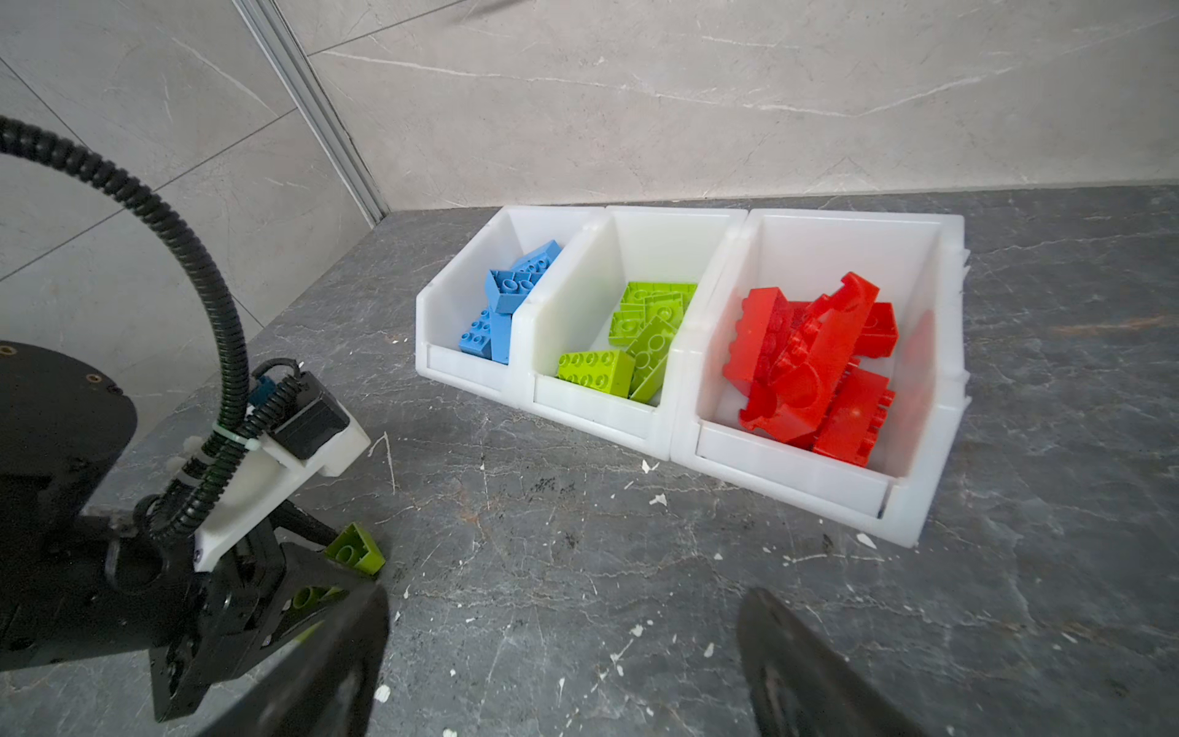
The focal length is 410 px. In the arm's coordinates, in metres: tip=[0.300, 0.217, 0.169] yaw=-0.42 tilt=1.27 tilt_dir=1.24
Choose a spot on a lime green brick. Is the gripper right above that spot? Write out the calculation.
Lime green brick: at (599, 370)
Going straight down, the gripper lands at: (645, 715)
Offset right in the image ≈ 0.000 m
Offset up in the image ≈ 0.177 m
Image right, in the arm's axes = (cos(yaw), sin(yaw)) = (cos(-0.42), sin(-0.42)) = (0.913, -0.408)
Image up, in the arm's axes = (-sin(yaw), cos(yaw)) = (0.408, 0.913)
Move = offset right * image right + offset up * image up = 0.000 * (0.913, -0.408) + 0.177 * (0.408, 0.913) = (0.072, 0.162) m
Target = tip + move = (0.300, 0.217) + (0.072, 0.162) = (0.372, 0.379) m
Length of the move = sqrt(0.072^2 + 0.162^2) = 0.177 m
Lined up (within 0.02 m)? 0.177 >= 0.02, so no
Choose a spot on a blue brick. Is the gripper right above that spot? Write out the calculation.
Blue brick: at (476, 339)
Going straight down, the gripper lands at: (645, 715)
Offset right in the image ≈ -0.117 m
Offset up in the image ≈ 0.267 m
Image right, in the arm's axes = (cos(yaw), sin(yaw)) = (cos(-0.42), sin(-0.42)) = (0.913, -0.408)
Image up, in the arm's axes = (-sin(yaw), cos(yaw)) = (0.408, 0.913)
Move = offset right * image right + offset up * image up = -0.117 * (0.913, -0.408) + 0.267 * (0.408, 0.913) = (0.002, 0.292) m
Target = tip + move = (0.300, 0.217) + (0.002, 0.292) = (0.302, 0.509) m
Length of the move = sqrt(0.002^2 + 0.292^2) = 0.292 m
Lined up (within 0.02 m)? 0.292 >= 0.02, so no
